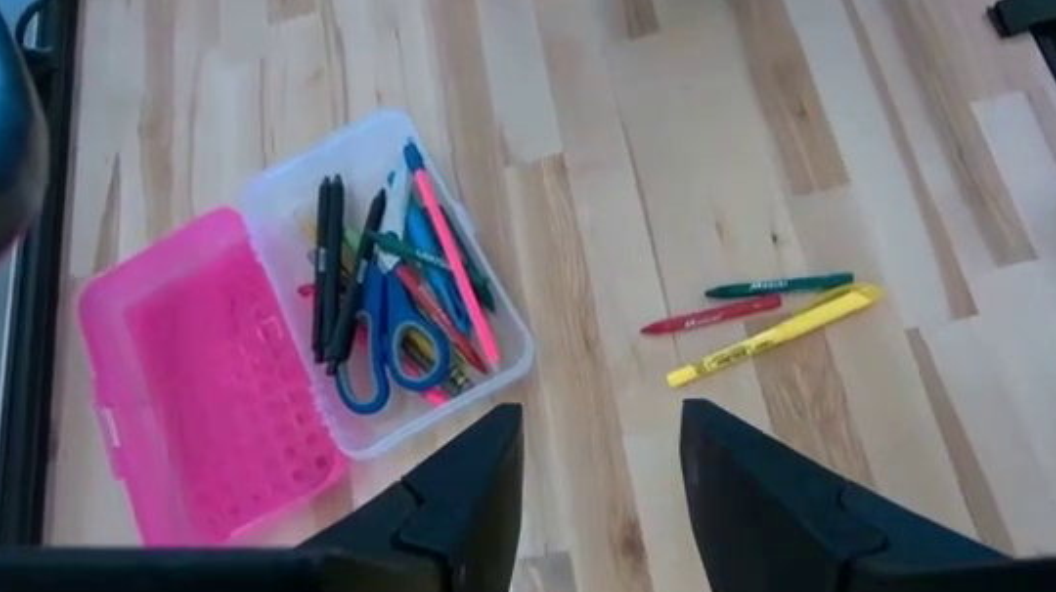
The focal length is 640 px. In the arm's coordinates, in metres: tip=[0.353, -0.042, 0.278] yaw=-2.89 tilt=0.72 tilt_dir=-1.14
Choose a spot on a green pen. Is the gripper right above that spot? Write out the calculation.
Green pen: pixel (814, 284)
Going straight down, the gripper lands at: (643, 523)
Error right in the picture ≈ 0.113 m
Error up in the picture ≈ 0.138 m
Picture right, in the arm's axes = (cos(yaw), sin(yaw)) = (cos(-2.89), sin(-2.89)) = (-0.969, -0.249)
Picture up, in the arm's axes = (-sin(yaw), cos(yaw)) = (0.249, -0.969)
Move = error right × picture right + error up × picture up = 0.113 × (-0.969, -0.249) + 0.138 × (0.249, -0.969) = (-0.075, -0.162) m
Target = tip + move = (0.353, -0.042) + (-0.075, -0.162) = (0.278, -0.204) m
Distance to move = √((-0.075)² + (-0.162)²) = 0.179 m
Lined up (within 0.02 m)? 0.179 ≥ 0.02, so no
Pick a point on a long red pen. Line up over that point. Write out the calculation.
Long red pen: pixel (736, 309)
Going straight down, the gripper lands at: (643, 523)
Error right in the picture ≈ 0.064 m
Error up in the picture ≈ 0.126 m
Picture right, in the arm's axes = (cos(yaw), sin(yaw)) = (cos(-2.89), sin(-2.89)) = (-0.969, -0.249)
Picture up, in the arm's axes = (-sin(yaw), cos(yaw)) = (0.249, -0.969)
Move = error right × picture right + error up × picture up = 0.064 × (-0.969, -0.249) + 0.126 × (0.249, -0.969) = (-0.031, -0.138) m
Target = tip + move = (0.353, -0.042) + (-0.031, -0.138) = (0.322, -0.180) m
Distance to move = √((-0.031)² + (-0.138)²) = 0.141 m
Lined up before the move (within 0.02 m)? 0.141 ≥ 0.02, so no
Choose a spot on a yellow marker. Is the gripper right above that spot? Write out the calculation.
Yellow marker: pixel (849, 297)
Going straight down, the gripper lands at: (643, 523)
Error right in the picture ≈ 0.131 m
Error up in the picture ≈ 0.126 m
Picture right, in the arm's axes = (cos(yaw), sin(yaw)) = (cos(-2.89), sin(-2.89)) = (-0.969, -0.249)
Picture up, in the arm's axes = (-sin(yaw), cos(yaw)) = (0.249, -0.969)
Move = error right × picture right + error up × picture up = 0.131 × (-0.969, -0.249) + 0.126 × (0.249, -0.969) = (-0.096, -0.155) m
Target = tip + move = (0.353, -0.042) + (-0.096, -0.155) = (0.257, -0.197) m
Distance to move = √((-0.096)² + (-0.155)²) = 0.182 m
Lined up (within 0.02 m)? 0.182 ≥ 0.02, so no
